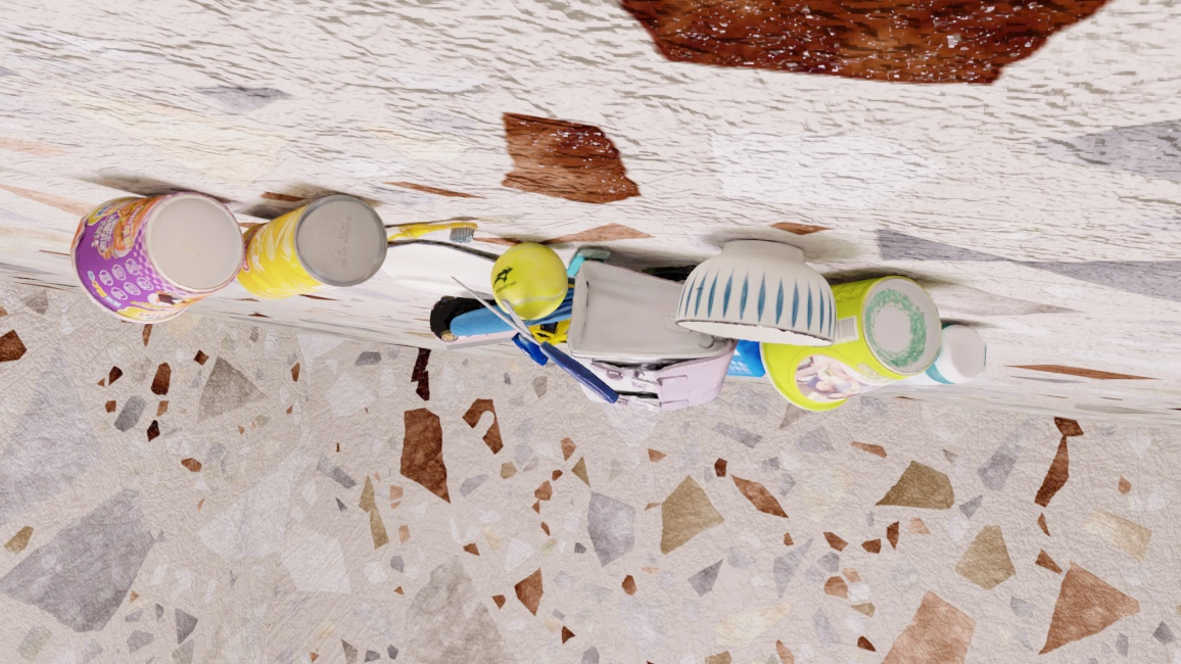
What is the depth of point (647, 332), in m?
0.804
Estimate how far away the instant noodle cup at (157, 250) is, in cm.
77.4
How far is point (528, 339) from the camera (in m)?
0.773
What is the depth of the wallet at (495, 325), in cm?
97.0
